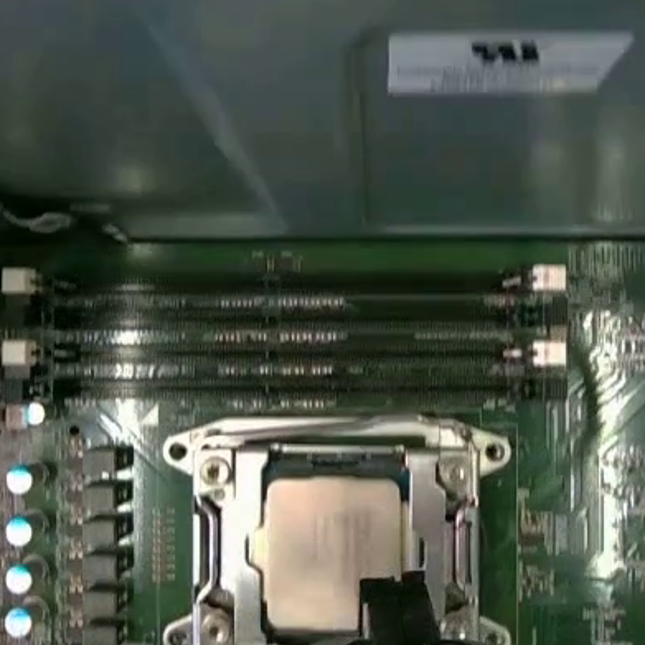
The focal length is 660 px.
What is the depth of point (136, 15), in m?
0.078
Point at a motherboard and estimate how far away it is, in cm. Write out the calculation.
Position in the image: (566, 426)
Edges: (325, 244), (326, 641)
Size in pixels = sqrt((326 - 325)^2 + (641 - 244)^2) = 397 px
Actual size: about 11.5 cm
Distance = focal length * actual size / size in pixels = 660 * 11.5 / 397 = 19.1 cm
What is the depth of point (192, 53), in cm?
8.6
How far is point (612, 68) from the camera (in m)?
0.089
